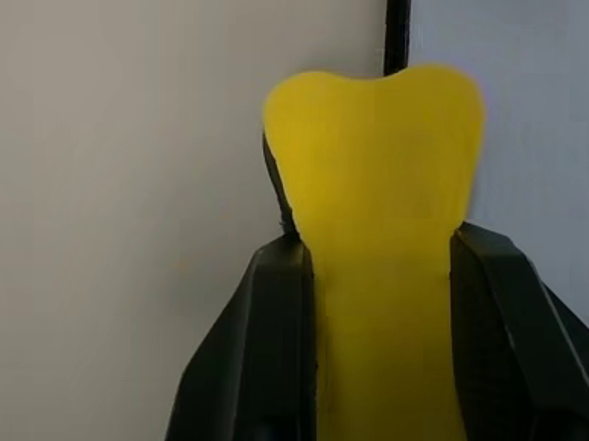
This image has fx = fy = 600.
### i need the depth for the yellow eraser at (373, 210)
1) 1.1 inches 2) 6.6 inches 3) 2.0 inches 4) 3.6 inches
4

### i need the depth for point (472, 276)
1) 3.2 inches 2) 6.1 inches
1

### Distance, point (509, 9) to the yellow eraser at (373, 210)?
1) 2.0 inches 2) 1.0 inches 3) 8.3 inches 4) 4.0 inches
1

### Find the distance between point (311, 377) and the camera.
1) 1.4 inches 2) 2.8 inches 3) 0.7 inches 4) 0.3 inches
2

